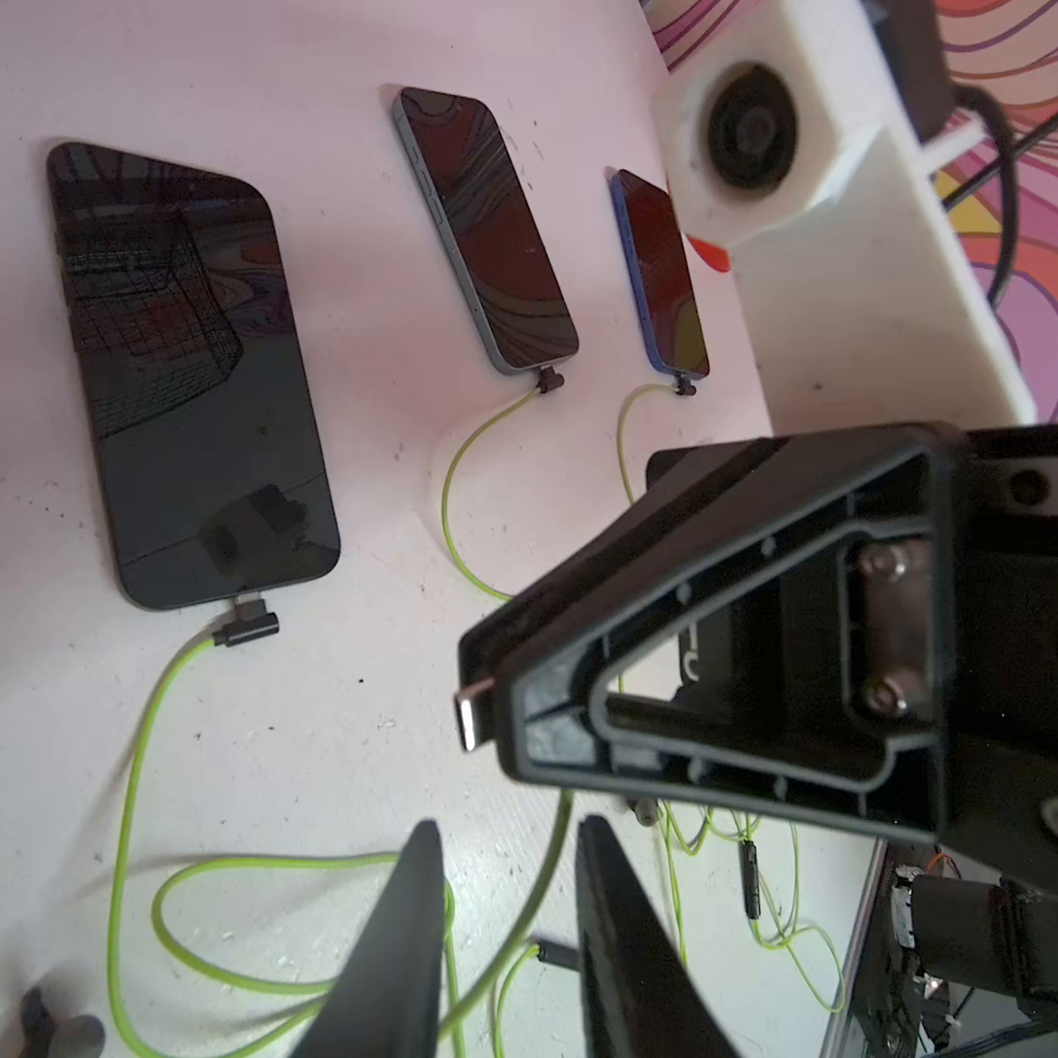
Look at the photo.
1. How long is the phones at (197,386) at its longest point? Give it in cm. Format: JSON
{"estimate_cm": 15.0}
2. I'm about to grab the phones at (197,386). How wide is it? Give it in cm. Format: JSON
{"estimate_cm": 7.4}
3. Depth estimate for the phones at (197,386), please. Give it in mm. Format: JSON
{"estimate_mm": 204}
